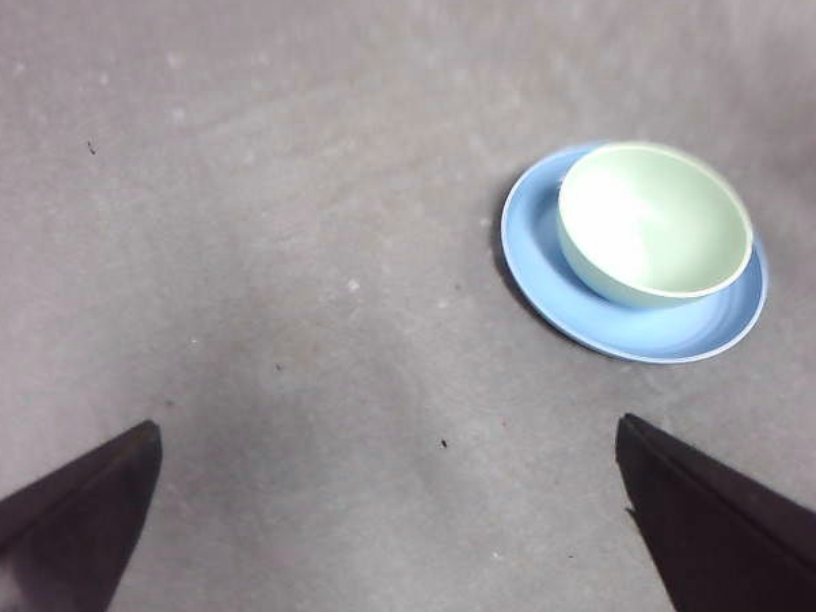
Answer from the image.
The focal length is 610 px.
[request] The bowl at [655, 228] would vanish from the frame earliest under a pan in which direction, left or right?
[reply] left
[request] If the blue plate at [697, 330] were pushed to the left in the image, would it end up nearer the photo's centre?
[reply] yes
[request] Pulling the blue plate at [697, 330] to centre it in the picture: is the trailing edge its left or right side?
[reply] right
